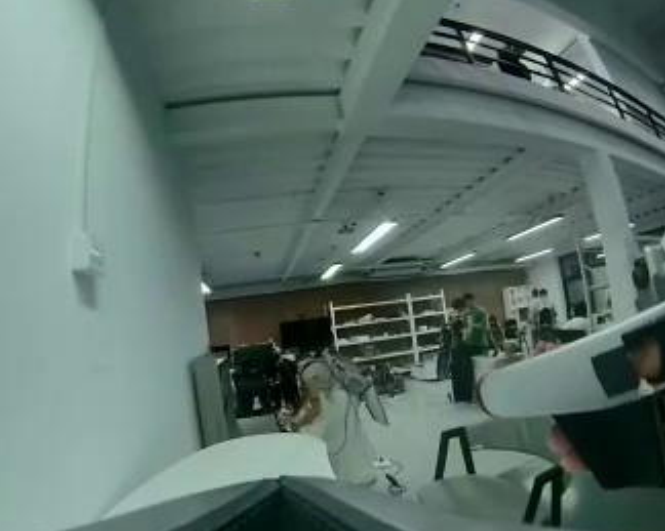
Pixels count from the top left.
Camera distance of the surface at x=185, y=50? 140.3 cm
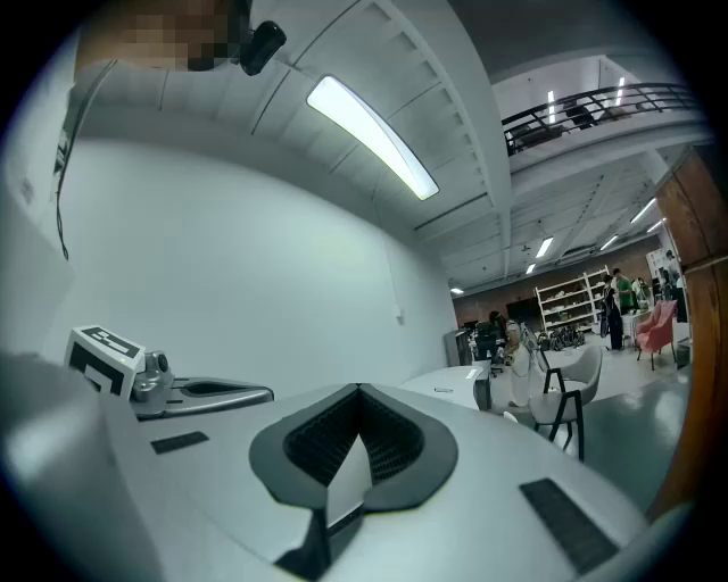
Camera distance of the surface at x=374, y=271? 138.9 cm
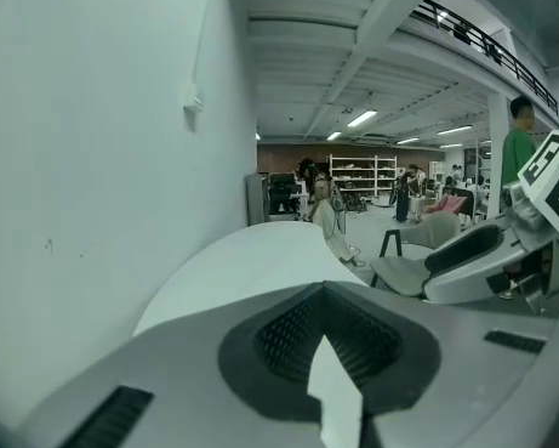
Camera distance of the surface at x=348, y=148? 446.9 cm
